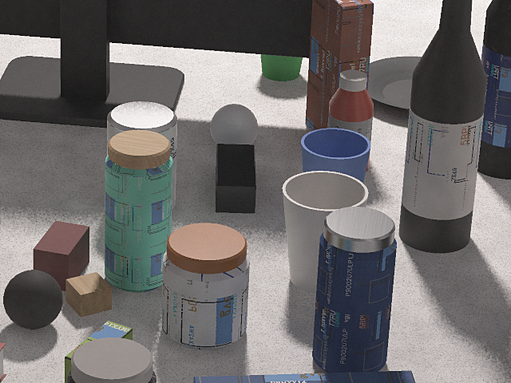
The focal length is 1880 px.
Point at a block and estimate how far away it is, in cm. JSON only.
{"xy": [89, 294], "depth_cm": 181.8}
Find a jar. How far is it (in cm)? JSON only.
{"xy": [137, 209], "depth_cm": 182.1}
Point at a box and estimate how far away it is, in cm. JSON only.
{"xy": [335, 51], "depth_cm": 211.8}
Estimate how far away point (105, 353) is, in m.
1.492
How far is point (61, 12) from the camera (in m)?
2.194
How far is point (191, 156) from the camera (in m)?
2.142
